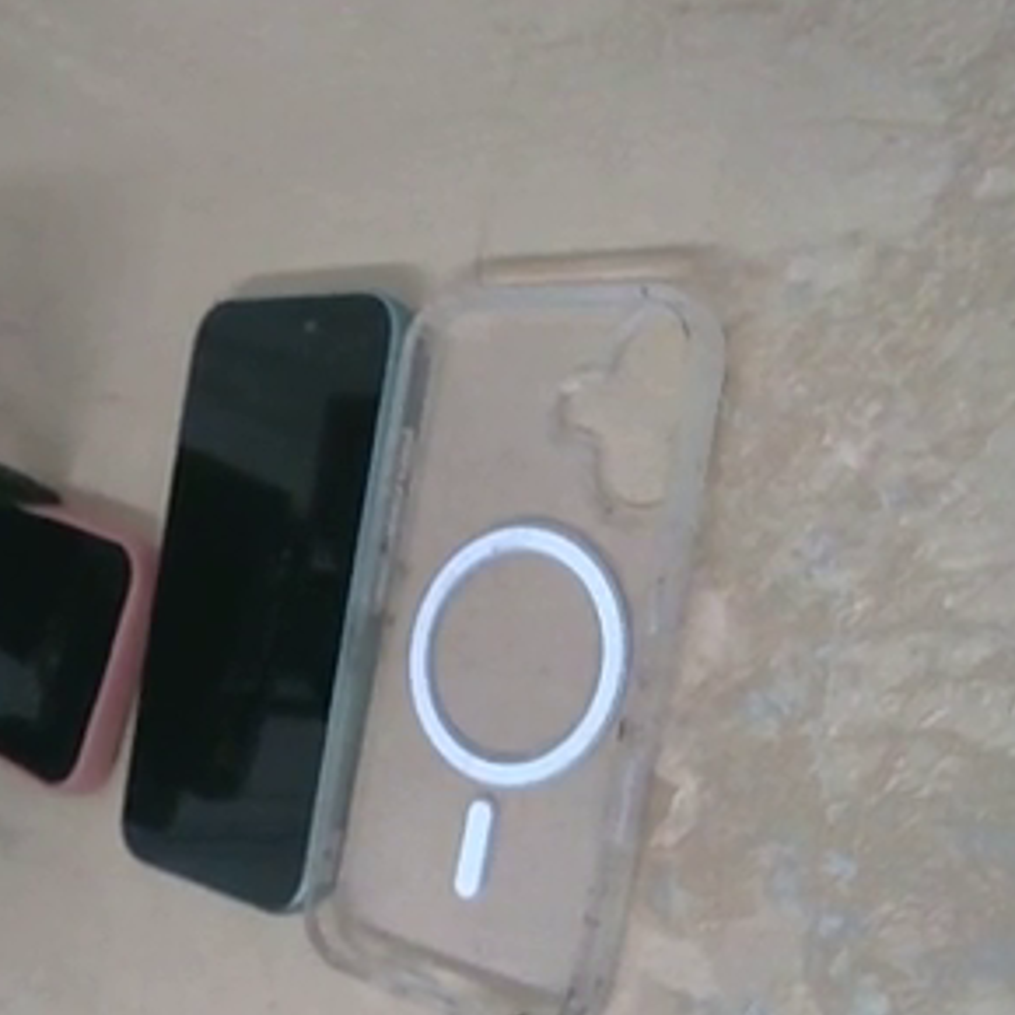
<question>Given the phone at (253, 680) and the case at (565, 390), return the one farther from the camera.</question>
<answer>the phone</answer>
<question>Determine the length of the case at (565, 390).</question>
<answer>163 mm</answer>
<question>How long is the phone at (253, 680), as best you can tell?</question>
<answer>146 mm</answer>
